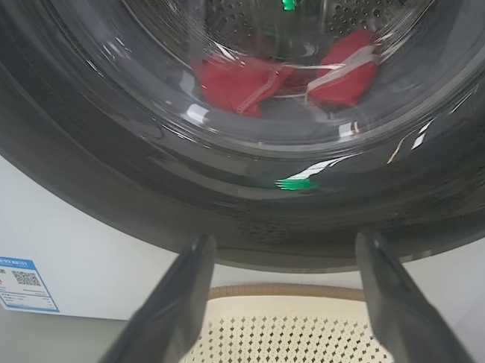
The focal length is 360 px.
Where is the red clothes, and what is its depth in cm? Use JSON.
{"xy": [242, 82], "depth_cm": 31.2}
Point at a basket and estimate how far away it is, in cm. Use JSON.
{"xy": [286, 291], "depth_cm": 40.3}
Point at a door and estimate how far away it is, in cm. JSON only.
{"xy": [31, 109], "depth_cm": 23.7}
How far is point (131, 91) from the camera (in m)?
0.276
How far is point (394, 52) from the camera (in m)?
0.297
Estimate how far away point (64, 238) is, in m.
0.357
